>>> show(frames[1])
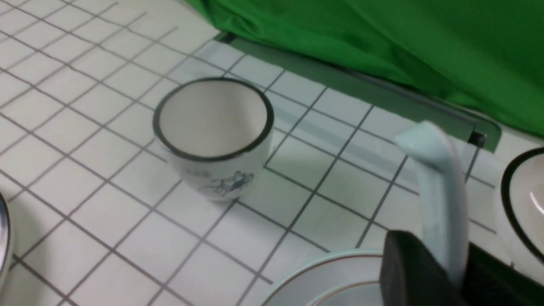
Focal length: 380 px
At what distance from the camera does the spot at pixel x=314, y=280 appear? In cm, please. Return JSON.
{"value_cm": 24.4}
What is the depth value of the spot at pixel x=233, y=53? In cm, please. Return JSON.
{"value_cm": 40.0}
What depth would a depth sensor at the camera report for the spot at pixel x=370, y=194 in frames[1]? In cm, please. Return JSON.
{"value_cm": 29.5}
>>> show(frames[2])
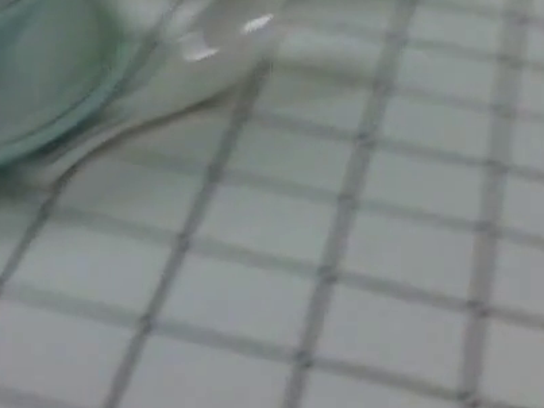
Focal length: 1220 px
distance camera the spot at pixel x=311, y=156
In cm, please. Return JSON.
{"value_cm": 43.9}
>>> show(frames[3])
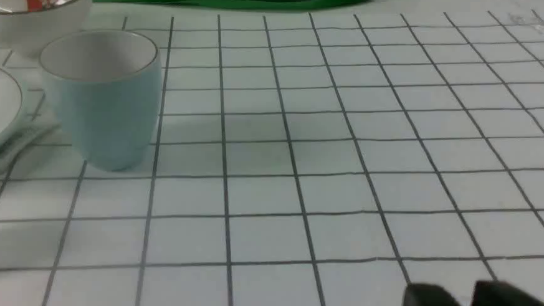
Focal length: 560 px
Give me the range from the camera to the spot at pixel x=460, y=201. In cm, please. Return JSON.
{"value_cm": 35.9}
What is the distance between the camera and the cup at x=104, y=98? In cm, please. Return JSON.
{"value_cm": 33.1}
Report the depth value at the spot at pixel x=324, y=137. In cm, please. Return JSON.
{"value_cm": 41.3}
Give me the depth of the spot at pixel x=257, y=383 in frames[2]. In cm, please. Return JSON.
{"value_cm": 34.8}
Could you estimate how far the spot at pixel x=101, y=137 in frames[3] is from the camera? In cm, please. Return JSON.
{"value_cm": 35.1}
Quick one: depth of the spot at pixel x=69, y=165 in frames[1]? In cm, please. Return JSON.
{"value_cm": 31.4}
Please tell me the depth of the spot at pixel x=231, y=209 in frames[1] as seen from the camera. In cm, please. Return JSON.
{"value_cm": 28.8}
